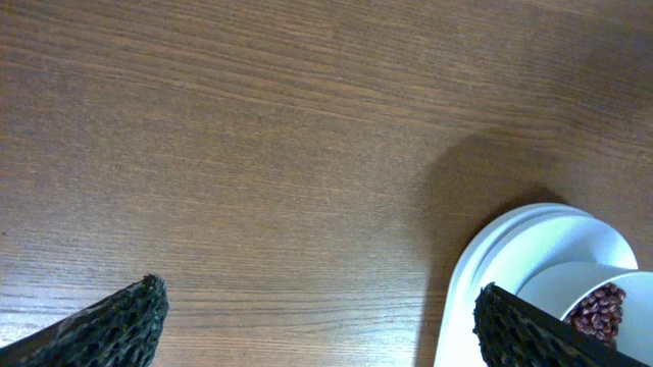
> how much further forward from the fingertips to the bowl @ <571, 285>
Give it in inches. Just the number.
3.3
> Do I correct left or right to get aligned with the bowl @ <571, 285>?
right
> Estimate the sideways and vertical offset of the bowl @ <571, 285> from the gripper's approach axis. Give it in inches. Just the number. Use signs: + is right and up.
5.9, -2.9
